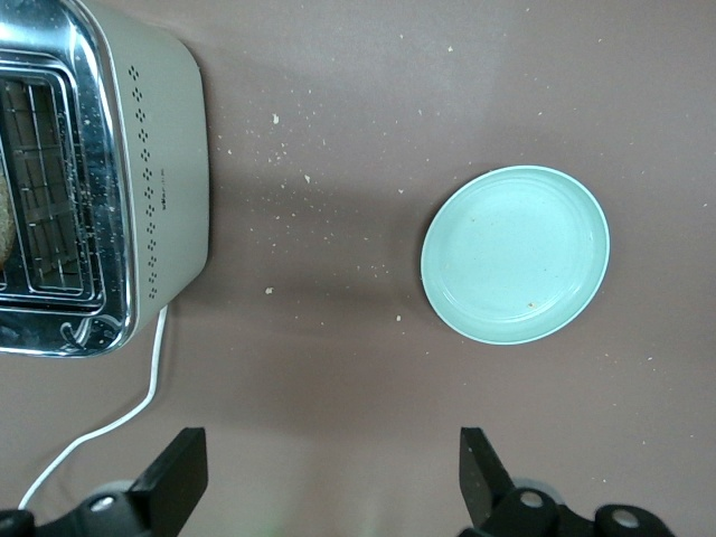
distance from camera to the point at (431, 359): 0.527m
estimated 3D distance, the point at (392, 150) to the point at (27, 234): 0.315m
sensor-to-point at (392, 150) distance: 0.443m
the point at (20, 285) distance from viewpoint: 0.296m
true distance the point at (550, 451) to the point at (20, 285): 0.607m
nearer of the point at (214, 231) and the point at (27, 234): the point at (27, 234)
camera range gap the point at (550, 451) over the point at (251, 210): 0.112m
